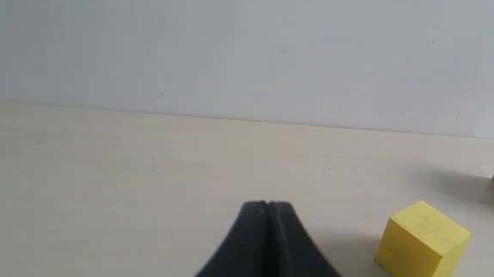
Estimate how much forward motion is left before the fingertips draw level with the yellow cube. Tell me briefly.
9.3 in in the pointing direction.
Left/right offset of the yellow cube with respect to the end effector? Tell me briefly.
Best guess: 5.7 in right.
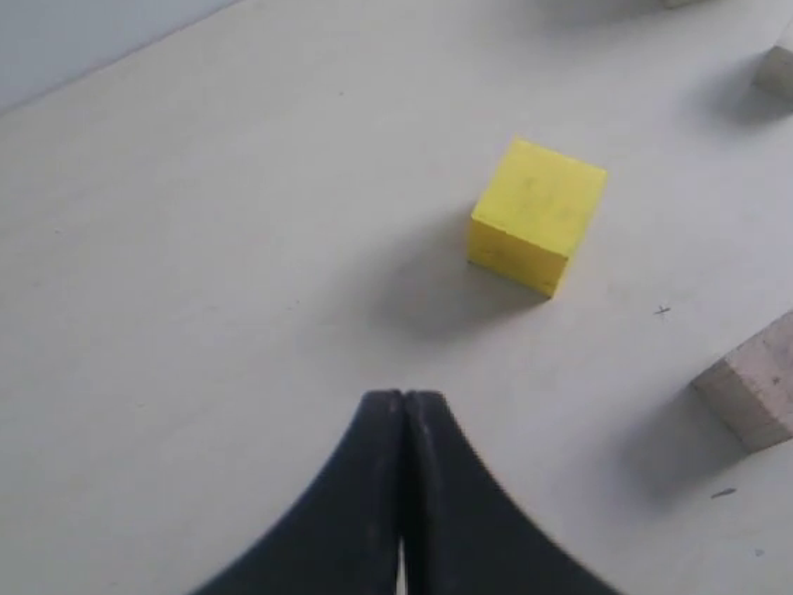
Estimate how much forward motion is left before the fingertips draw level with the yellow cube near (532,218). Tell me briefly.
10.6 in in the pointing direction.
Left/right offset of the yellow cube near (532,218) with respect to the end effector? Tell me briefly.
Best guess: 2.8 in right.
